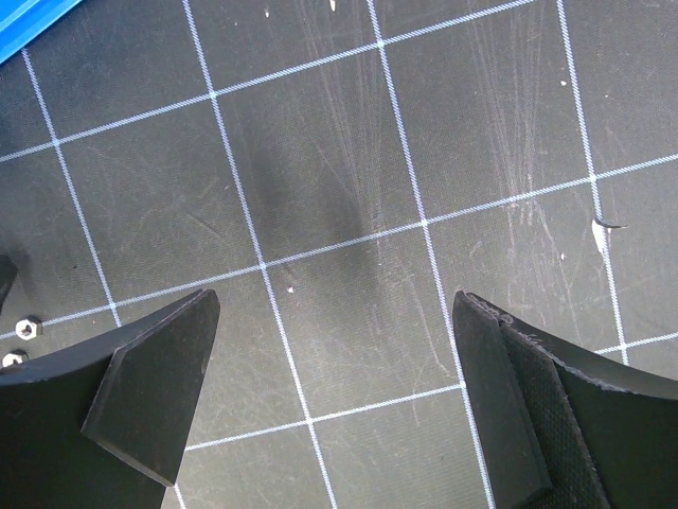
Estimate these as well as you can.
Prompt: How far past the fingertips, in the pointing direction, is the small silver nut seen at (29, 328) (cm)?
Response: 5.5 centimeters

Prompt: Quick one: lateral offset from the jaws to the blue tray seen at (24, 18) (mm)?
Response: 176 millimeters to the left

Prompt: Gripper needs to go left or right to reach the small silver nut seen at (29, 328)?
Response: left

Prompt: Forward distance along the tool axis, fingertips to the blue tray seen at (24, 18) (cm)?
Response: 16.8 centimeters

